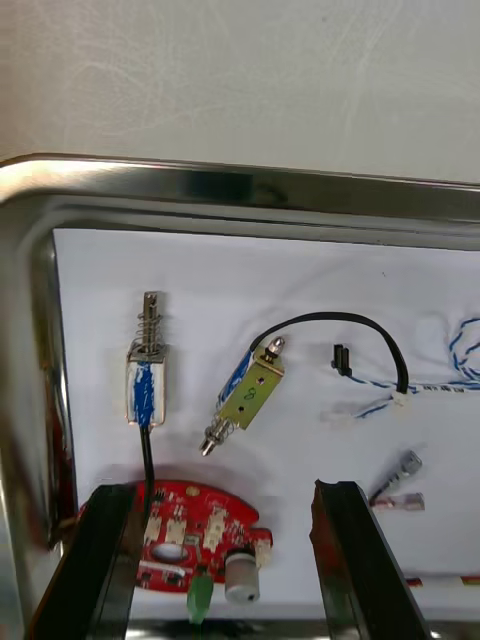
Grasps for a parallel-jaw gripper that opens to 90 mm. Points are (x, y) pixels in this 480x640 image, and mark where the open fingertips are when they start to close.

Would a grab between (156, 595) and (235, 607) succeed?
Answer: Yes

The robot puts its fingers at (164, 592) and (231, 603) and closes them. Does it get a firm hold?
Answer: Yes

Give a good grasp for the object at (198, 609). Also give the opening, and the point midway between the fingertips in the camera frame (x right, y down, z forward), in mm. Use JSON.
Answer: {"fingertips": [[168, 592], [227, 603]], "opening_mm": 31, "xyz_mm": [-16, 145, 196]}

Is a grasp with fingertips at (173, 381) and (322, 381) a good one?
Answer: No

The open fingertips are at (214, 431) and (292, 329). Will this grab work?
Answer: No

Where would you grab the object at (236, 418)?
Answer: [[206, 369], [281, 409]]

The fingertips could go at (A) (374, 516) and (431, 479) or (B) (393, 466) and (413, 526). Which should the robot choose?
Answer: B

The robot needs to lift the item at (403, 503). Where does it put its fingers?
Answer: [[393, 478], [408, 517]]

